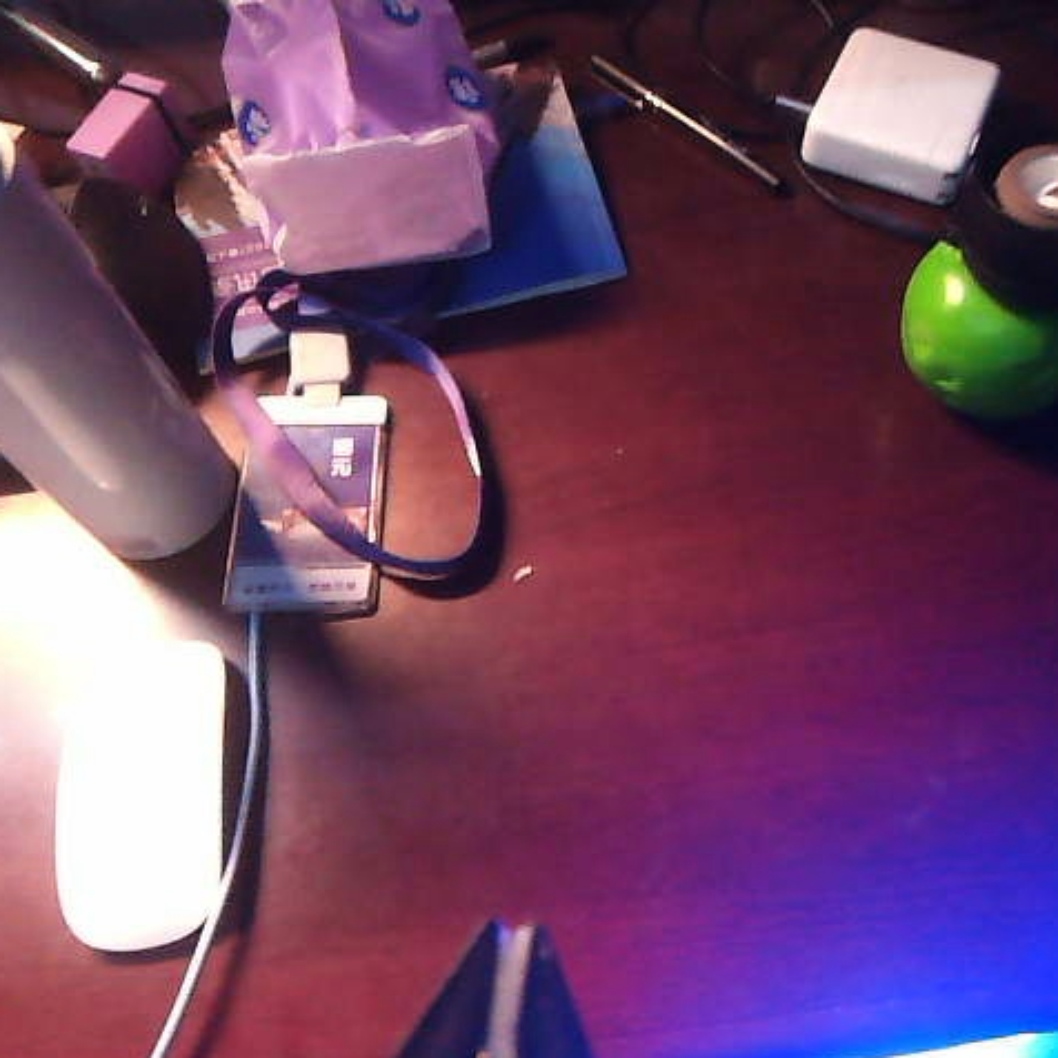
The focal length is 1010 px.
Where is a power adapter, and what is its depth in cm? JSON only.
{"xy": [896, 112], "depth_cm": 49.4}
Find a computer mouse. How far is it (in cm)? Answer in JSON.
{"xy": [138, 794], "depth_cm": 36.8}
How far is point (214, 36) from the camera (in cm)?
58.8
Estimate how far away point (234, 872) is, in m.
0.368
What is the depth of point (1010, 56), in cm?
55.2
